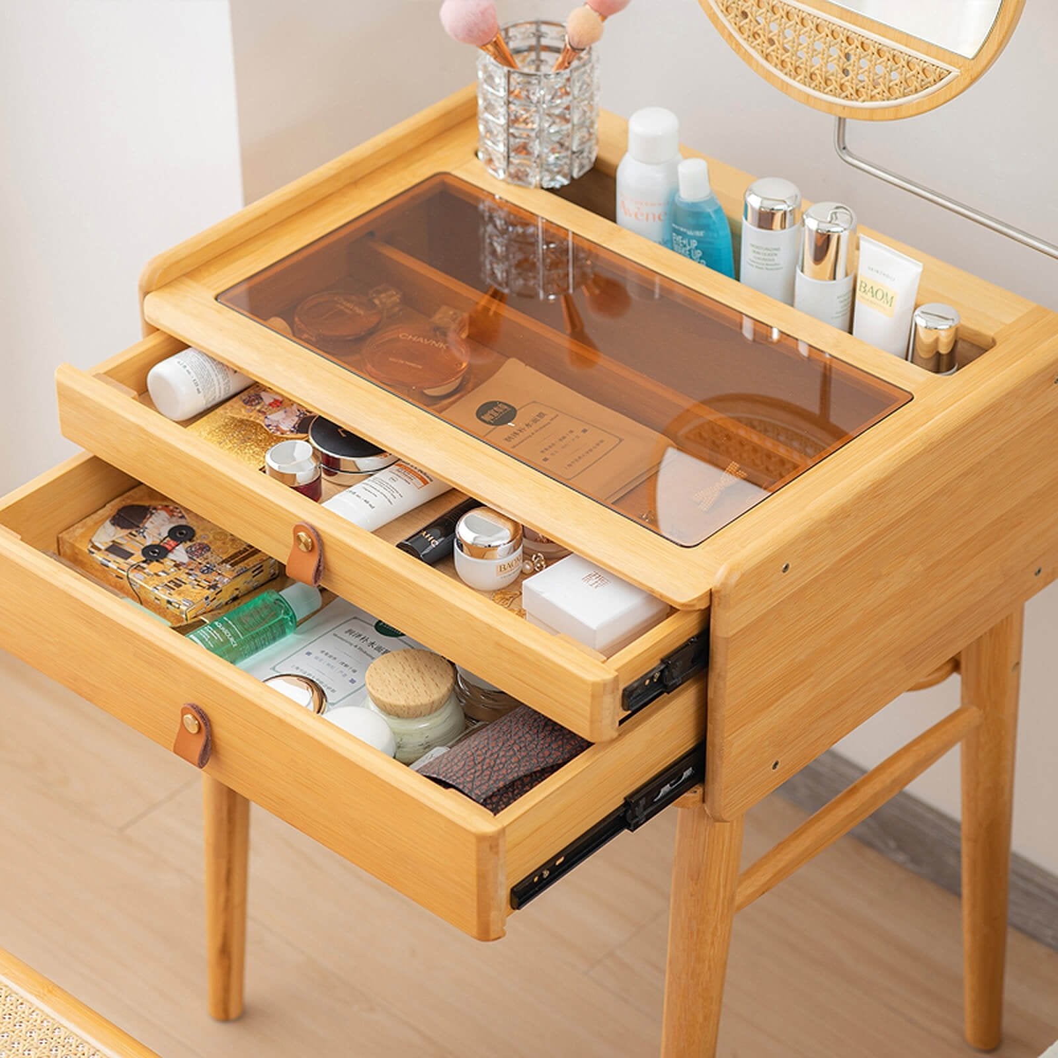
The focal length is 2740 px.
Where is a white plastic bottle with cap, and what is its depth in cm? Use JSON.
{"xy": [649, 172], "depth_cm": 184.2}
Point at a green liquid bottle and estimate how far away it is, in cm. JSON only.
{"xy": [257, 622], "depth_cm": 177.8}
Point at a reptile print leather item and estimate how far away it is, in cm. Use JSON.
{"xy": [507, 759], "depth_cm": 164.5}
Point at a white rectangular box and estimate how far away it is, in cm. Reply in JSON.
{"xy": [590, 604], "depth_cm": 162.9}
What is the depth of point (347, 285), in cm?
184.5
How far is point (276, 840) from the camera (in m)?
2.37
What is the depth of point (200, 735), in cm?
169.1
